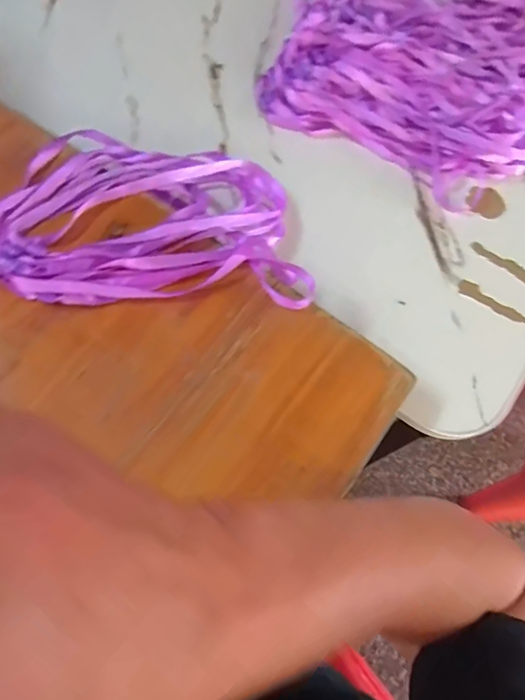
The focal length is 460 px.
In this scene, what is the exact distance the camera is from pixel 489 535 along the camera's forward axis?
0.228 meters

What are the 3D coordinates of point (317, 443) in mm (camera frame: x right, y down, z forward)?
(42, 73, 347)

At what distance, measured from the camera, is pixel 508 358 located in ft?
1.389

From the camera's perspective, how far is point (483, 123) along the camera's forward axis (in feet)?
1.655

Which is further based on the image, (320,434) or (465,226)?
(465,226)

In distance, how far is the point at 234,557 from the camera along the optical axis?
118 millimetres

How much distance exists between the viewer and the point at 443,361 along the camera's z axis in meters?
0.424

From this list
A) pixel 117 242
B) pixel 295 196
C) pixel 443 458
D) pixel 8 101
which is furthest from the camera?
pixel 443 458

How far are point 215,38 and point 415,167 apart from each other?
28.8cm

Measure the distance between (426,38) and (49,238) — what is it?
48.2 cm

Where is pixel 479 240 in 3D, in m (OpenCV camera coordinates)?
(0.221, -0.110, 0.474)

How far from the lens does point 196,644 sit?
3.90 inches

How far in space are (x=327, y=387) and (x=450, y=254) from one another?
213 mm

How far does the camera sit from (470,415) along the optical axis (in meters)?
0.401

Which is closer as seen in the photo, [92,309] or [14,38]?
[92,309]

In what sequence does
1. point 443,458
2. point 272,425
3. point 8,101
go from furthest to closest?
1. point 443,458
2. point 8,101
3. point 272,425

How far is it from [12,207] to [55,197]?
1.39 inches

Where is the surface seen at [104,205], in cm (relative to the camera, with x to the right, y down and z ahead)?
(-13.8, -12.5, 41.5)

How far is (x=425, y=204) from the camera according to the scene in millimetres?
484

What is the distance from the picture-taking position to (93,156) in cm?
43.6

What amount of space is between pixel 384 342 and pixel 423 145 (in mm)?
231

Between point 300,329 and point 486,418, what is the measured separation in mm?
185

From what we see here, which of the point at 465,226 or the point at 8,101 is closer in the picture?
the point at 465,226
